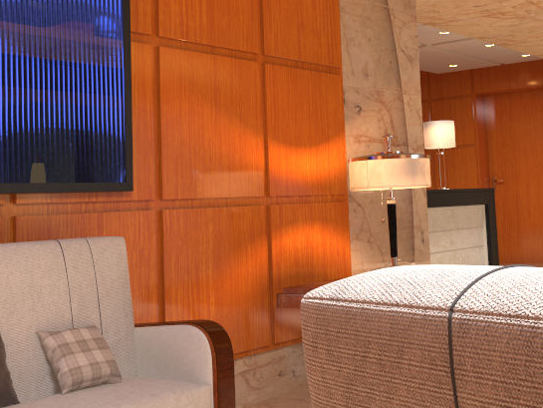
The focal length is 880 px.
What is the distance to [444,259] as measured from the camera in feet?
32.1

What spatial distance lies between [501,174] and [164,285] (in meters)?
10.4

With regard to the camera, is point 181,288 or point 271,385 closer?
point 181,288

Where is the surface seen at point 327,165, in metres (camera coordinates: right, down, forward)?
(0.34, -0.24, 5.39)

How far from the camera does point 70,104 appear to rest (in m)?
3.89

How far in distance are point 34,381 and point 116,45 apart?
153 cm

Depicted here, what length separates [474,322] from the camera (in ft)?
1.88

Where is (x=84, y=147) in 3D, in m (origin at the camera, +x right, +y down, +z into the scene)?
(-0.81, -0.25, 3.94)

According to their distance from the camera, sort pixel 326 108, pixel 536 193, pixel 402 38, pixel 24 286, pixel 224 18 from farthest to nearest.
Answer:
1. pixel 536 193
2. pixel 402 38
3. pixel 326 108
4. pixel 224 18
5. pixel 24 286

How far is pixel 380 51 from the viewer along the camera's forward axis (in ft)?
19.7

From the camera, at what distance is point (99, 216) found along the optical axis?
4066 mm

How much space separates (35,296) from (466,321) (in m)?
3.05

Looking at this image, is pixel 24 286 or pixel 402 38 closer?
pixel 24 286

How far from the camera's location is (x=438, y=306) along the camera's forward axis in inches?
23.9

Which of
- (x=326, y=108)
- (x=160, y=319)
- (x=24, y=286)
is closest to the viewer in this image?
(x=24, y=286)

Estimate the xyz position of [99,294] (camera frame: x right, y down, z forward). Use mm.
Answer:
(-678, 353, 3669)

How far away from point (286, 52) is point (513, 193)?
30.7 ft

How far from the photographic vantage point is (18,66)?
3.70m

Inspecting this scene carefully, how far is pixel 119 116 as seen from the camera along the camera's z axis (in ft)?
13.4

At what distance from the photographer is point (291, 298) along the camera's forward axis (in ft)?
15.4

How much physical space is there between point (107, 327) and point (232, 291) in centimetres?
113

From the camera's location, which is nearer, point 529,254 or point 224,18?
point 224,18

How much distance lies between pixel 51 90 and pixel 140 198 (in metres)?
0.70
